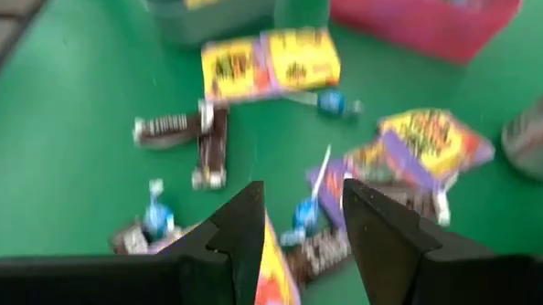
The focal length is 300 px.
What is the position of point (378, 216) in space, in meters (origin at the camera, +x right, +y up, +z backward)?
(0.027, -0.016, -0.077)

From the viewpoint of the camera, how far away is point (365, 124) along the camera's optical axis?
289mm

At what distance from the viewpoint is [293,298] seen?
0.21 meters

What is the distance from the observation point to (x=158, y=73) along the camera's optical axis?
1.079 feet

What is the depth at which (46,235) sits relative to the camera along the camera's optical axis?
0.800 feet

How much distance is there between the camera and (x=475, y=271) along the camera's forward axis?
0.150 ft

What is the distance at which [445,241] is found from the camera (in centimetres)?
6.3

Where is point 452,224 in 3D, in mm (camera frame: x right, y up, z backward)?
(145, -58, -240)

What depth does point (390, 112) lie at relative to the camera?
295mm

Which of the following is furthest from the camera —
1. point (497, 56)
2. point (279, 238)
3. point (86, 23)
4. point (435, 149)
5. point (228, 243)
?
point (86, 23)

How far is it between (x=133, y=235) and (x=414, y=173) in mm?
233

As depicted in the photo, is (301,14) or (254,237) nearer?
(254,237)

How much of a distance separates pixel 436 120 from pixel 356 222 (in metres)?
0.22

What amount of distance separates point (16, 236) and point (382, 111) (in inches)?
13.40

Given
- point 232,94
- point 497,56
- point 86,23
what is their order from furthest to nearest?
point 86,23, point 497,56, point 232,94

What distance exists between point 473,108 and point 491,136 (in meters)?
0.03

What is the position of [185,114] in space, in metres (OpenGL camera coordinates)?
(-0.086, 0.038, -0.298)

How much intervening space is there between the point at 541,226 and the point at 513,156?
60mm

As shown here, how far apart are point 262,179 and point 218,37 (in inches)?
7.10

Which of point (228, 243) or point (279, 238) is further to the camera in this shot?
point (279, 238)

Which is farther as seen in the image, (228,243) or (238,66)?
(238,66)

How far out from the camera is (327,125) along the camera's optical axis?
0.949 ft

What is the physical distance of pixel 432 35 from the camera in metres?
0.31
